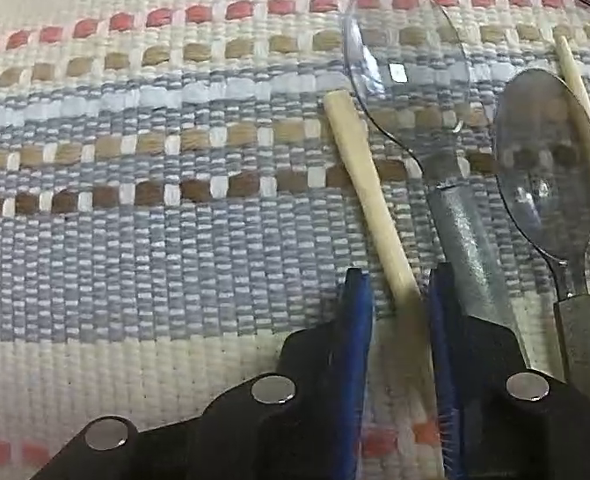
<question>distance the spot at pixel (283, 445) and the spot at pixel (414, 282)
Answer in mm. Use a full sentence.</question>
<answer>The distance from the spot at pixel (283, 445) to the spot at pixel (414, 282) is 69 mm.</answer>
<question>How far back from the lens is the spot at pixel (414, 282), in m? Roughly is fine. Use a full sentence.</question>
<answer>From the viewpoint of this photo, the spot at pixel (414, 282) is 0.14 m away.</answer>
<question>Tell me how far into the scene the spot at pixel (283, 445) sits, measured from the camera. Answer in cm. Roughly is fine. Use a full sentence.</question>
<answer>The depth of the spot at pixel (283, 445) is 8 cm.</answer>
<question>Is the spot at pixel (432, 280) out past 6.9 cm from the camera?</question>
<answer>Yes</answer>
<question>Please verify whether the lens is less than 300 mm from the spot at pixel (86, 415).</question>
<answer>Yes</answer>
